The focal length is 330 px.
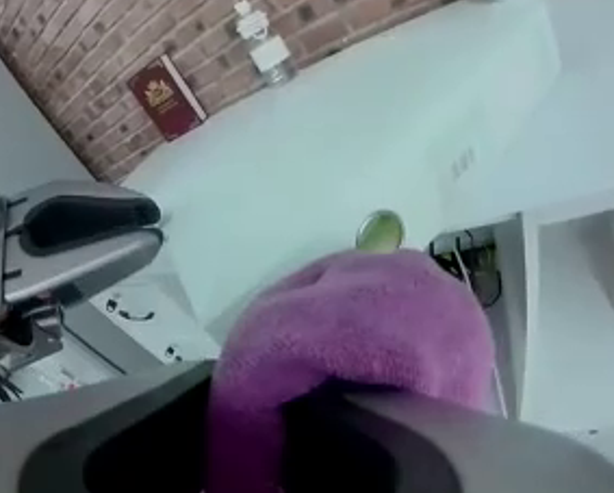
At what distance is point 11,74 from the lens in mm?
775

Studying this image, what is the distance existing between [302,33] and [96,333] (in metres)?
1.139

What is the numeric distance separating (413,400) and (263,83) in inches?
33.23

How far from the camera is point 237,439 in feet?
0.291

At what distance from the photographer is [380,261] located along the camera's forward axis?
0.365 feet

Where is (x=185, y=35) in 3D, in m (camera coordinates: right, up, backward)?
(-0.303, 0.546, -0.704)

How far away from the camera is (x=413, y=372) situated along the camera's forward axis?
88mm

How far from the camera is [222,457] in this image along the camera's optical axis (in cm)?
9.1

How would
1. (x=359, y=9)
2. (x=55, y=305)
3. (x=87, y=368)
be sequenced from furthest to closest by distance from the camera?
1. (x=87, y=368)
2. (x=359, y=9)
3. (x=55, y=305)

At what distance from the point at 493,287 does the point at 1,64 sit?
1.775 metres

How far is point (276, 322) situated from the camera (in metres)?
0.092

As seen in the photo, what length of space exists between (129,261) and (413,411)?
0.571 feet

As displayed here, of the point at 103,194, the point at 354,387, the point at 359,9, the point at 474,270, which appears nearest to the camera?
the point at 354,387

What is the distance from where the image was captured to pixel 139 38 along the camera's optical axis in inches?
28.23

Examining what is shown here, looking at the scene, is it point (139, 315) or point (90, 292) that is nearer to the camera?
point (90, 292)

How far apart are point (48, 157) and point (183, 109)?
23.10 inches

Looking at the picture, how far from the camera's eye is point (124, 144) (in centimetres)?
101.2

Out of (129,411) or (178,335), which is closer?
(129,411)

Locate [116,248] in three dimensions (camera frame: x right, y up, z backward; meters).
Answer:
(-0.114, -0.004, -0.176)

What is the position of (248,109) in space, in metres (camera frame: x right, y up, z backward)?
(-0.127, 0.308, -0.688)

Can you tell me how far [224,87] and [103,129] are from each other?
0.535 m

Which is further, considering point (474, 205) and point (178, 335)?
point (178, 335)

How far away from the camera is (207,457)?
0.093 m
